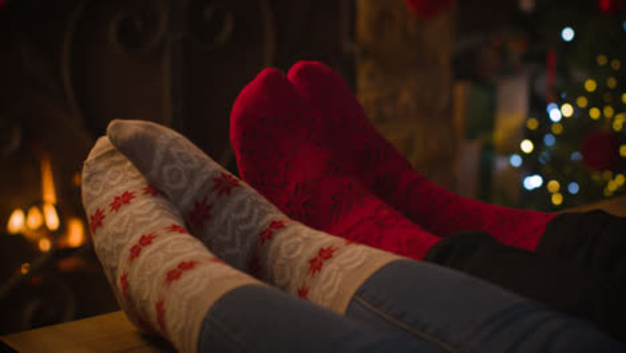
Q: How far is the red ornament at <599, 150> from where the picture was taken? Answer in inches. Digits only.
A: 62.0
Q: The red ornament at <599, 150>: how wide? Answer in inches. Digits only.
A: 3.2
Q: Measure the red knitted sock at <399, 171> to the red ornament at <599, 150>, straight line. Answer in inches. Digits only.
A: 30.5
Q: depth check: the red knitted sock at <399, 171> vs the white knitted sock at <246, 219>, which is farther
A: red knitted sock
